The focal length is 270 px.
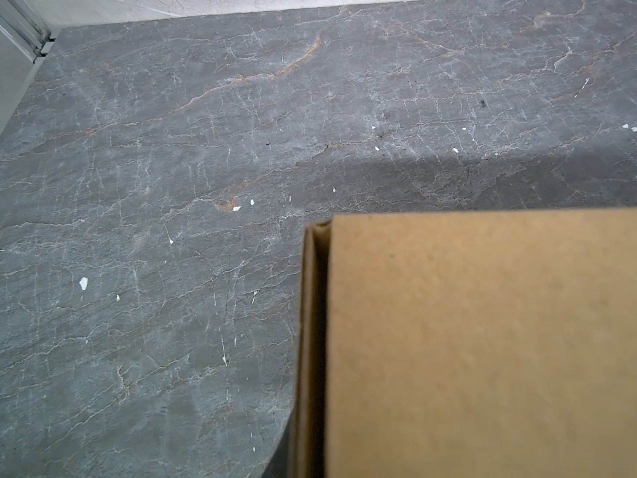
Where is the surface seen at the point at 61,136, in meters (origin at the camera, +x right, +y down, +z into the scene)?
(-0.265, -0.100, 0.290)

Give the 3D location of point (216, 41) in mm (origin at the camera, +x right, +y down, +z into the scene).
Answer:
(-122, -225, 324)

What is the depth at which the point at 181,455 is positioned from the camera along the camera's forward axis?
0.580 ft

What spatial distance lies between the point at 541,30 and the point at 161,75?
17.31 inches

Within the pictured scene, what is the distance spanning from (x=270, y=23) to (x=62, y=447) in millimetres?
415

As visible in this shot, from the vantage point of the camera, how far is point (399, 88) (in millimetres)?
269

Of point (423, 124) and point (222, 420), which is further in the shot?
point (423, 124)

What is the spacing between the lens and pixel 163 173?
259mm

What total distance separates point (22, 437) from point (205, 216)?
174mm

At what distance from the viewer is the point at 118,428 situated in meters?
0.186

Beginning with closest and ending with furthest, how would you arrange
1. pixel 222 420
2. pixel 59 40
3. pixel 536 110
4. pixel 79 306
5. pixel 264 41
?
pixel 222 420, pixel 79 306, pixel 536 110, pixel 264 41, pixel 59 40

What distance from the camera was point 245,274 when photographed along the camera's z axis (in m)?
0.215

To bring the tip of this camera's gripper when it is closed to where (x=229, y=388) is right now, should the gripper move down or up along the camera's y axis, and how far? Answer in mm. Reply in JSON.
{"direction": "down", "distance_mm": 47}

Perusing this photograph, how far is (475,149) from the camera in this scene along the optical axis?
23.5 centimetres

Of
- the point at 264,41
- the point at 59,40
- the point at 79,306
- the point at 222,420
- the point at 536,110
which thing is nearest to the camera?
the point at 222,420

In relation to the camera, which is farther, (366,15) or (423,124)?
(366,15)

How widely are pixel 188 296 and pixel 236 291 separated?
0.121 ft

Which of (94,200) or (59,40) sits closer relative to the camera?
(94,200)

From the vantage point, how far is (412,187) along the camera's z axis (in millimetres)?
227

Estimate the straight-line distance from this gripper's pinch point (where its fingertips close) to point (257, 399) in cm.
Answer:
11.0

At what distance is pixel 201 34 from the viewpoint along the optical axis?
1.089 ft

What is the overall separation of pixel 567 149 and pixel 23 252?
48.2 centimetres

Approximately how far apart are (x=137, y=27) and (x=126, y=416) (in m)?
0.413

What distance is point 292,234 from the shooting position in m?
0.223

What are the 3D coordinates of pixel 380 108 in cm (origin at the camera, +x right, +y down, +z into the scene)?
(6.4, -12.3, 26.2)

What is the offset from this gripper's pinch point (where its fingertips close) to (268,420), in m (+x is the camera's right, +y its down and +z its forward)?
(-0.037, 0.061, 0.081)

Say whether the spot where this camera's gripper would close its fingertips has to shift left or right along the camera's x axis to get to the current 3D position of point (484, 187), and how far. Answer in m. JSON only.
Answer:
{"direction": "right", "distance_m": 0.137}
